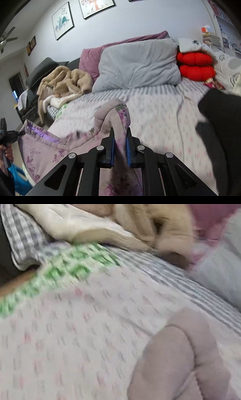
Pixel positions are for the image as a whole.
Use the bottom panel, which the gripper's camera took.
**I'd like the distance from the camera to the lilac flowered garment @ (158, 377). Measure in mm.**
Estimated at 92 mm.

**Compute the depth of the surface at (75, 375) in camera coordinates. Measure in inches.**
13.0 in, roughly.

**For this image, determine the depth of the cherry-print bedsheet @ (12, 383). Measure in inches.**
11.5 in.

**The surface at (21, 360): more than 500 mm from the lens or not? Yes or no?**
No.

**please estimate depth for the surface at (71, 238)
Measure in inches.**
23.5 in or so.

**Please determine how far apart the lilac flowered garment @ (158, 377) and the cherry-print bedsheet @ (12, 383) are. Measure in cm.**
27.9 cm or so.

